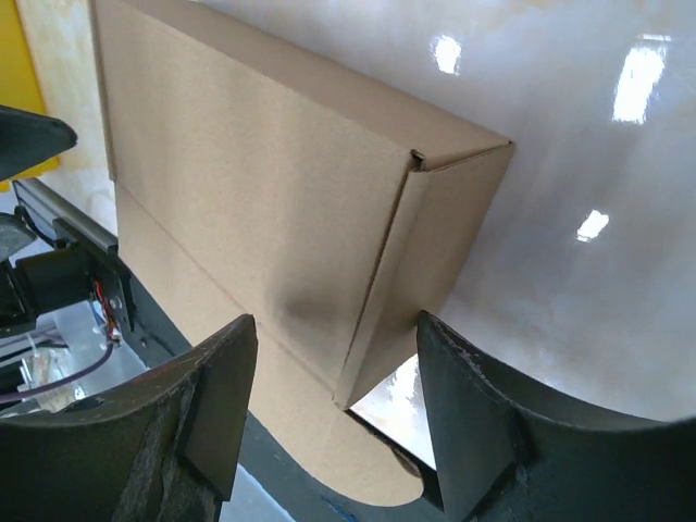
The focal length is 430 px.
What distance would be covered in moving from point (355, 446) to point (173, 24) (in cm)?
16.3

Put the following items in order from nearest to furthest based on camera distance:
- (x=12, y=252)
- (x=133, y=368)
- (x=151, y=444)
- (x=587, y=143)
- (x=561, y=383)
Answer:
(x=151, y=444) < (x=587, y=143) < (x=561, y=383) < (x=12, y=252) < (x=133, y=368)

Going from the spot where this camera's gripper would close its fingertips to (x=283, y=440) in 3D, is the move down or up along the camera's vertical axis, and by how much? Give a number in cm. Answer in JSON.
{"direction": "down", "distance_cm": 5.2}

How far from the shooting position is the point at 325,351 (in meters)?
0.138

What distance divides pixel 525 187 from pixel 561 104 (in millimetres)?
25

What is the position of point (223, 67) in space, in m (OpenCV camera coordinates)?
(-0.039, -0.062, 0.133)

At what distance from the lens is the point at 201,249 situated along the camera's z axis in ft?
0.585

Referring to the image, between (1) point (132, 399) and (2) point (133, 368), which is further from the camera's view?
(2) point (133, 368)

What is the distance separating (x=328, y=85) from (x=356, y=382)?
3.65 inches

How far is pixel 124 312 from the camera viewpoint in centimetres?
42.8

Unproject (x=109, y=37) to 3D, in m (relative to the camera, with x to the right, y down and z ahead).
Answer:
(-0.102, -0.098, 0.181)

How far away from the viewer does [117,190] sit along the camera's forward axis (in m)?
0.229

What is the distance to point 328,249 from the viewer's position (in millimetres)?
122

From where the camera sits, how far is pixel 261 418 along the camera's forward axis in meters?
0.182

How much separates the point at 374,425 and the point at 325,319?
0.112m

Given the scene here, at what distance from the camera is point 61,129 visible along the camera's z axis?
0.723 ft

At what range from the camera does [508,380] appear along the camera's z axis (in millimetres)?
90

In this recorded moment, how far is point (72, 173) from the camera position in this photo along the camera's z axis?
44.0 cm

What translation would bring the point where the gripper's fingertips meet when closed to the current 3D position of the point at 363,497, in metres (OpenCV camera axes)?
(0.010, 0.066, 0.008)

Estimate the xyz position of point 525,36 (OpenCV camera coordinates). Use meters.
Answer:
(0.049, -0.063, 0.117)

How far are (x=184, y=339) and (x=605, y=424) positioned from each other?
346mm

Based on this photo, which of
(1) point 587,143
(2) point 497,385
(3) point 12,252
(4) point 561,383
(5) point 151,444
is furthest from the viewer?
(3) point 12,252

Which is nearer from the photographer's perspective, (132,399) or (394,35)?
(132,399)

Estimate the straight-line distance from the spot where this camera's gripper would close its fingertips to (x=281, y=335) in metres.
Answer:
0.021

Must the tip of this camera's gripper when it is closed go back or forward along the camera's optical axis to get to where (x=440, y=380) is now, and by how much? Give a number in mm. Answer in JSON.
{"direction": "back", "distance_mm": 33}

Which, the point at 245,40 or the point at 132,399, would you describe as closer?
the point at 132,399

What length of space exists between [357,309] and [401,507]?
0.154m
